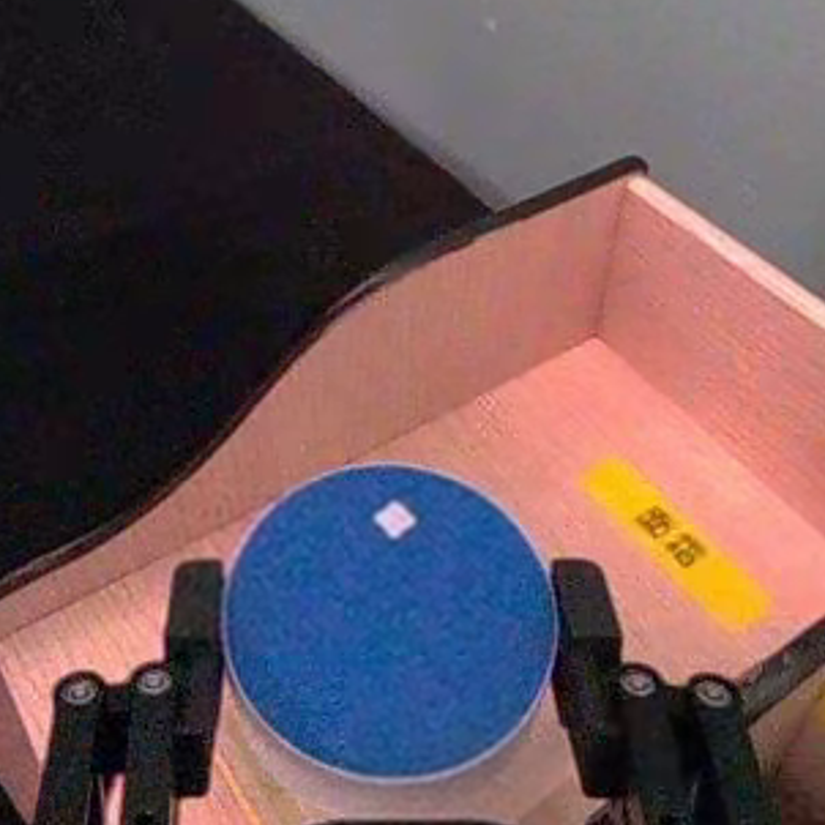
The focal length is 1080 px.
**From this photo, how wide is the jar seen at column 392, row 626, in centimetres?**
4.6

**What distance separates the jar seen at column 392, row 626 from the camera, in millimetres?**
152

